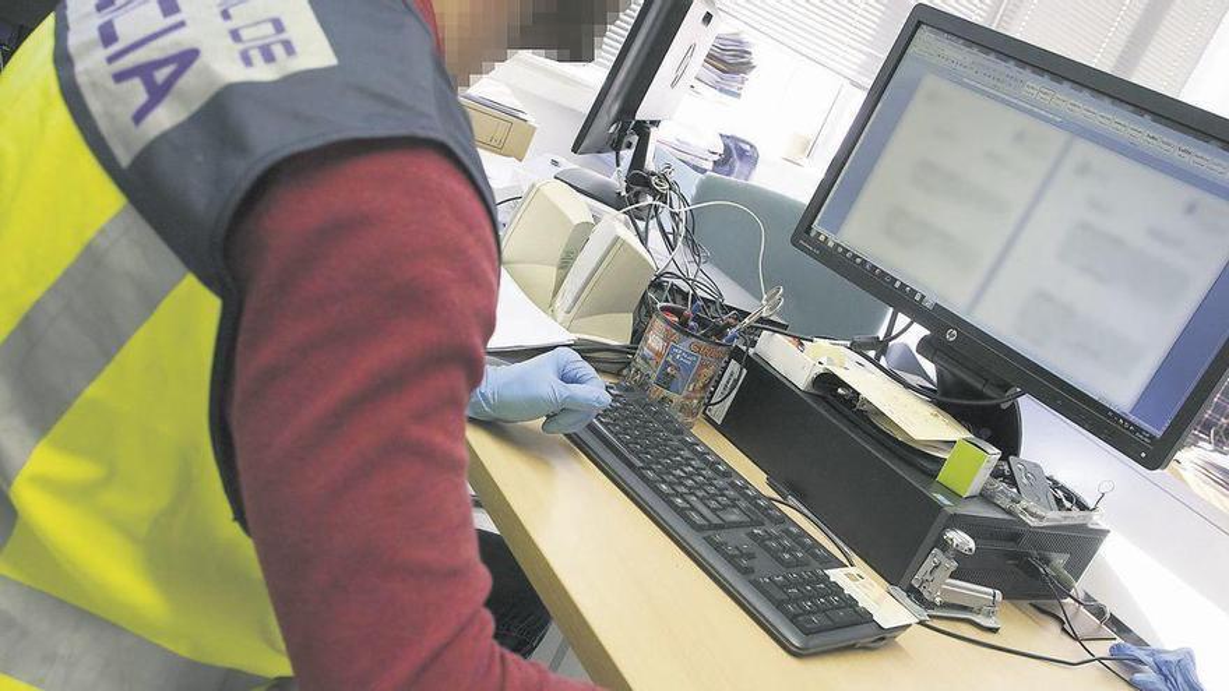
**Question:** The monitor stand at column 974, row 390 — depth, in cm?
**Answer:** 154.3 centimeters

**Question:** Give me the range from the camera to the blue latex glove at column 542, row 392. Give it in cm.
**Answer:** 129.6 centimeters

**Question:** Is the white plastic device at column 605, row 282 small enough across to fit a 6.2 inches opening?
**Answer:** yes

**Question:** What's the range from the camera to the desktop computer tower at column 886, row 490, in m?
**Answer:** 1.399 meters

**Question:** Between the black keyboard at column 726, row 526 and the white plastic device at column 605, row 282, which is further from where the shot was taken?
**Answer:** the white plastic device

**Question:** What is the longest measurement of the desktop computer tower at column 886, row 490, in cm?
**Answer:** 41.6 centimeters

